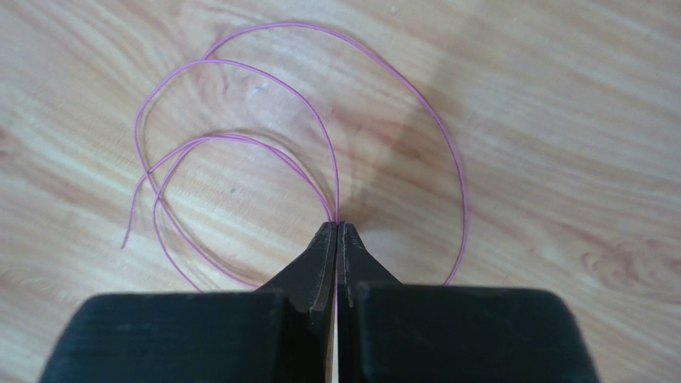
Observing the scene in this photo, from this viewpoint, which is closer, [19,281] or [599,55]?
[599,55]

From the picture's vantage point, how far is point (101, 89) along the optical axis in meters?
0.147

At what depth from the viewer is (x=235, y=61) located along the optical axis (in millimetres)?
131

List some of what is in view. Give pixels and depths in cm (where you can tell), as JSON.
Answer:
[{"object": "purple cable", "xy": [465, 209]}, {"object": "wood-grain worktop", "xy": [575, 111], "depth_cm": 11.6}]

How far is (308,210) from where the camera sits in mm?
154

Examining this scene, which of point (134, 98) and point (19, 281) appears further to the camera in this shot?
point (19, 281)

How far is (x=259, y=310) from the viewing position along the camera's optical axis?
3.3 cm

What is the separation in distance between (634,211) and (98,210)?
9.55 inches

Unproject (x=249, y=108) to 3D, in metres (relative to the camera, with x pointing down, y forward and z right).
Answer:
(-0.033, 0.138, -0.035)

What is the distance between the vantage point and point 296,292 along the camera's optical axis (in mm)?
76

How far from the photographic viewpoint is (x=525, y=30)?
10.8 cm

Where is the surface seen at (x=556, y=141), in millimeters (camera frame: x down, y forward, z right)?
(-17, 121, 78)

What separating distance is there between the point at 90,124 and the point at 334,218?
0.121 m

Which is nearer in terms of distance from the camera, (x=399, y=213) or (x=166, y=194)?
(x=399, y=213)

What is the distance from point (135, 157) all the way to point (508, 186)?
16.3 centimetres

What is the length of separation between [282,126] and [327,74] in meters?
0.028

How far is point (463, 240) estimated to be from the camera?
0.477ft

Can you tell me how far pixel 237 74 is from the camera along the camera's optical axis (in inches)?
5.23
